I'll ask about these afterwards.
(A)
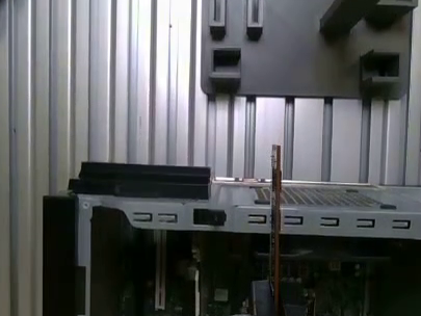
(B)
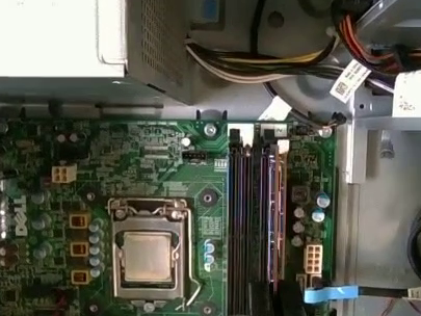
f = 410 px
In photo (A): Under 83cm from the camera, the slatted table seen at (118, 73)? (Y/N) Y
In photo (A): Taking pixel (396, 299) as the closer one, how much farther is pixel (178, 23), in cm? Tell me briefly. Taking pixel (396, 299) as the reference, pixel (178, 23) is farther away by 7.3cm.
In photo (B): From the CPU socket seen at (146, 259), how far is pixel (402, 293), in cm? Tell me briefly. The estimated distance from pixel (402, 293) to the CPU socket seen at (146, 259) is 16.5cm.
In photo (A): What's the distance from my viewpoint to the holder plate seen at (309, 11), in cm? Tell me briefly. Seen from the camera, the holder plate seen at (309, 11) lies at a depth of 40.0cm.
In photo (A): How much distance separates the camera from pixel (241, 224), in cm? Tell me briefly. From where the picture was taken, pixel (241, 224) is about 24.6cm away.
